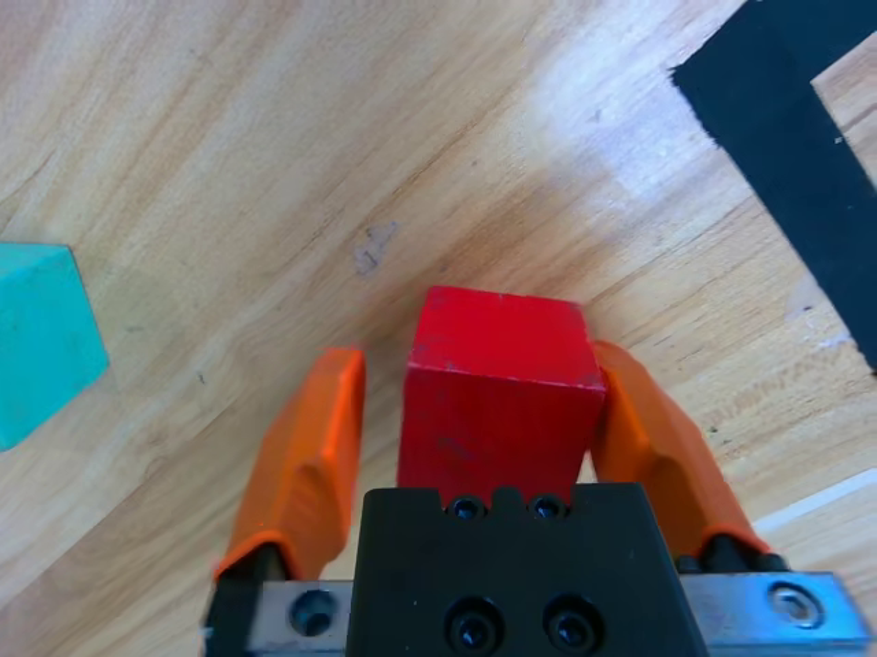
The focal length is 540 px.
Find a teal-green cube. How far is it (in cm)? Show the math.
Position in the image: (52, 355)
Edges: (54, 245), (54, 412)
Size in pixels = 412 − 245 = 167 px
Actual size ≈ 4.6 cm
Distance = focal length × actual size ÷ size in pixels = 540 × 4.6 ÷ 167 = 14.9 cm
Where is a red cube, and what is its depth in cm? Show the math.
Position in the image: (503, 379)
Edges: (405, 390), (598, 412)
Size in pixels = √((598 − 405)² + (412 − 390)²) = 194 px
Actual size ≈ 4.0 cm
Distance = focal length × actual size ÷ size in pixels = 540 × 4.0 ÷ 194 = 11.1 cm
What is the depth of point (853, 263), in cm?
12.9
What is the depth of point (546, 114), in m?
0.120
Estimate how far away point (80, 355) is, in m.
0.154
